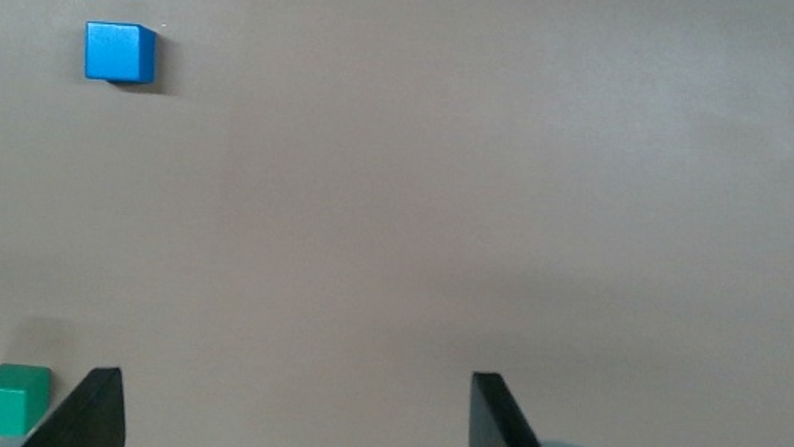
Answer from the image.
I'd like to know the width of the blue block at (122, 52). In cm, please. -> 6.3
